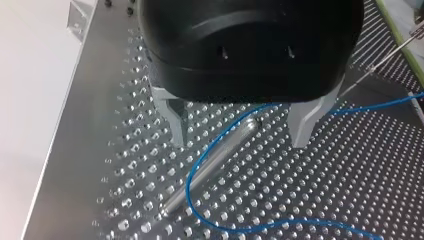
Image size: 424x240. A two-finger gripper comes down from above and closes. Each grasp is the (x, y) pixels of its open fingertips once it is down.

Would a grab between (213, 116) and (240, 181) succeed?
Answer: Yes

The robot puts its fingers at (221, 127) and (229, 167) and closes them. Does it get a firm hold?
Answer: Yes

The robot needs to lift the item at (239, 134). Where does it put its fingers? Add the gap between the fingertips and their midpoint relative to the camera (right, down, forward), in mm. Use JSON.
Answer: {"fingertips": [[210, 150], [249, 147]], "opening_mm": 32, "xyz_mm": [10, 13, 200]}

